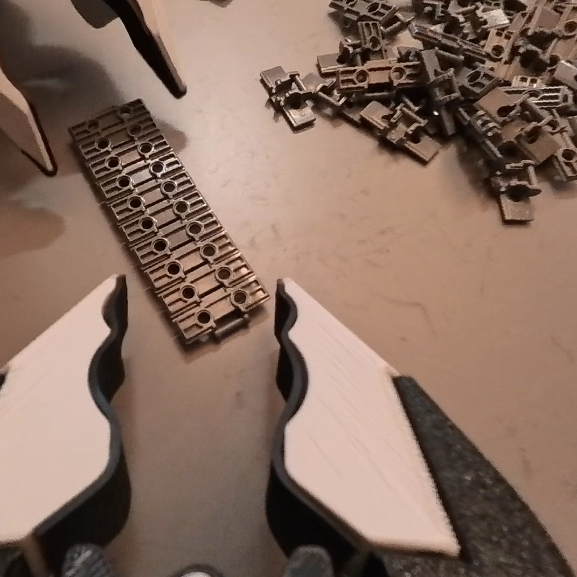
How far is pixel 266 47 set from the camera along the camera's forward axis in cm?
23.9

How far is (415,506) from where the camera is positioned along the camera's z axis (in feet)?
0.227

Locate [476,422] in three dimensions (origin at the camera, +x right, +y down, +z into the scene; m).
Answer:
(0.064, 0.050, 0.168)

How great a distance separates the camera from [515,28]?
0.802 ft

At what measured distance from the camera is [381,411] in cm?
8.7

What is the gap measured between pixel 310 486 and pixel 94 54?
0.798 feet

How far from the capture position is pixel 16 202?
0.180 m

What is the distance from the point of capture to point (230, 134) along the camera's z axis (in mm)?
211

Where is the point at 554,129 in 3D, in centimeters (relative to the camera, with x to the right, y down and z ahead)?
(11.1, -6.8, 22.5)

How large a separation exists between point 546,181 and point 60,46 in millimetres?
246

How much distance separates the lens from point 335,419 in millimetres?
83

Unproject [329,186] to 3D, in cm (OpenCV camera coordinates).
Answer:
(1.5, -4.4, 20.5)

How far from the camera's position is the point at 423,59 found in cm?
21.4

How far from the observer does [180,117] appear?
0.212 metres
